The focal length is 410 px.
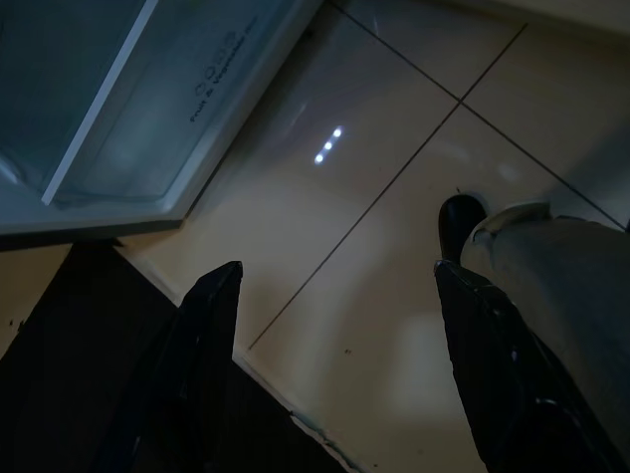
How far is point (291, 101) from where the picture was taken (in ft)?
1.978

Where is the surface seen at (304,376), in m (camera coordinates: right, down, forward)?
(-0.017, 0.222, 0.644)

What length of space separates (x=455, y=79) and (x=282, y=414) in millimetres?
566

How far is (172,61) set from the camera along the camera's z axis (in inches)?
16.39

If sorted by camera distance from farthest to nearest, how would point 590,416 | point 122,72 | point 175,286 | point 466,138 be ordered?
point 175,286 > point 466,138 > point 122,72 > point 590,416

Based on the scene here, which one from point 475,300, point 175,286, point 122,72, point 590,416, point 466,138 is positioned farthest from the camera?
point 175,286

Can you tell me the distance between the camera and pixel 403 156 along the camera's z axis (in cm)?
58.4

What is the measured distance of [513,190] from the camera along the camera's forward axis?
21.80 inches

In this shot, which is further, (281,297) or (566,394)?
(281,297)

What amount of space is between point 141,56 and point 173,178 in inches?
8.90

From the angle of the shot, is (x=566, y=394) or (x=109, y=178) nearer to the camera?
(x=566, y=394)

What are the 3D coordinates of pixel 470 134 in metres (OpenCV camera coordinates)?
(0.214, -0.140, 0.559)

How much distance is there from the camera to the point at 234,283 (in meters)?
0.104

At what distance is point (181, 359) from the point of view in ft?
0.234

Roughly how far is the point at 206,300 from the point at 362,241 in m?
0.534

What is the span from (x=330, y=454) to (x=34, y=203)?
1.757 feet

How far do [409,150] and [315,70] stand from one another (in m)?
0.179

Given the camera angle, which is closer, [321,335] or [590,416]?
[590,416]

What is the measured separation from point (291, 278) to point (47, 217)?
1.111 ft

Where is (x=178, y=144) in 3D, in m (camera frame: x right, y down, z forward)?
(-0.177, -0.119, 0.532)

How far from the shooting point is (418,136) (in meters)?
0.576

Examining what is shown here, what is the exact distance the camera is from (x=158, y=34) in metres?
0.373

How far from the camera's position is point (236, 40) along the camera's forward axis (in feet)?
1.578
